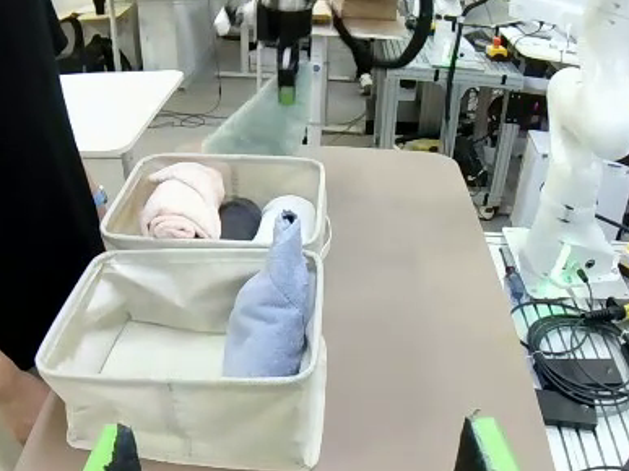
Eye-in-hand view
Operator: checking depth order, the surface at <509, 432> or the surface at <377, 133> nearer the camera? Answer in a sentence.
Robot: Between the surface at <509, 432> and the surface at <377, 133>, the one closer to the camera is the surface at <509, 432>.
Operator: The surface at <121, 4> is less than 80 inches from camera, true?
Robot: No
Operator: Which one is farther, camera-wise: the surface at <101, 267> or the surface at <337, 133>? Answer in a sentence.
Robot: Of the surface at <101, 267> and the surface at <337, 133>, the one with the larger depth is the surface at <337, 133>.
Operator: distance from the surface at <509, 432> to the surface at <298, 187>? Answer in a sentence.
Robot: As the crow flies, the surface at <509, 432> to the surface at <298, 187> is 18.8 inches.
Operator: The surface at <298, 187>: less than 20 inches from camera?
Robot: No
